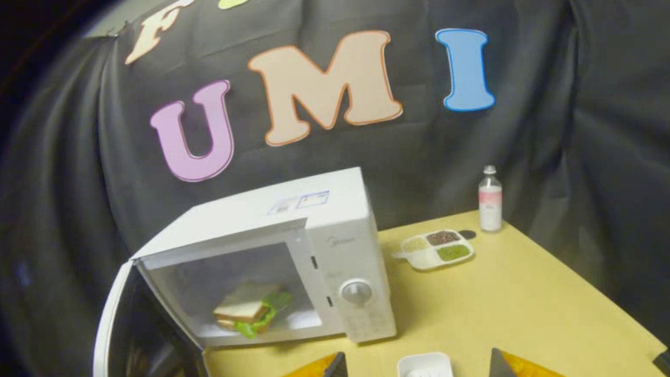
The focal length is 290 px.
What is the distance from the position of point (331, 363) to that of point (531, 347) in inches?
13.58

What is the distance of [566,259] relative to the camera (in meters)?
0.713

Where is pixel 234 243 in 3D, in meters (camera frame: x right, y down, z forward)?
(-0.143, 0.077, 0.361)

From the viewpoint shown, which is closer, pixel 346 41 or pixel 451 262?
pixel 451 262

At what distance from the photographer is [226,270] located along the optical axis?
0.613 m

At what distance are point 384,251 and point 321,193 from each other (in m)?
0.318

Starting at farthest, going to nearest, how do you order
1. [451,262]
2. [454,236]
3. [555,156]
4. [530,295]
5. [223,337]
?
[555,156], [454,236], [451,262], [223,337], [530,295]

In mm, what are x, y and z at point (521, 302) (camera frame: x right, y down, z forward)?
(309, 211, 352)

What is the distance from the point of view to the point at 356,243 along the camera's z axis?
32.7 cm

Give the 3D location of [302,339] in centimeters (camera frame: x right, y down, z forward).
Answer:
(-7.4, 29.3, 42.6)

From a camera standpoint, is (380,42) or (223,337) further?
(380,42)

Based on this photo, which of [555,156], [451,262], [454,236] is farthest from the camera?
[555,156]

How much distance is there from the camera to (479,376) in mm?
245

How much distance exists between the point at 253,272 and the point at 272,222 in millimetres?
317

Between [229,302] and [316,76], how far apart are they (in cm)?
60.5

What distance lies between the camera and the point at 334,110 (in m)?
0.693

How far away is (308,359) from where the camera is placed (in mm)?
374

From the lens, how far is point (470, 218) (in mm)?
725

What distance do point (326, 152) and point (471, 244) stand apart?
1.493 ft

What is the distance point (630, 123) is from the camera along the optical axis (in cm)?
41.7

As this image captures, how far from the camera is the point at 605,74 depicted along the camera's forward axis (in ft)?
1.525

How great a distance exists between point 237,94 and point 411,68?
0.456 metres

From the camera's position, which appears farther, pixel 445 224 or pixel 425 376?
pixel 445 224
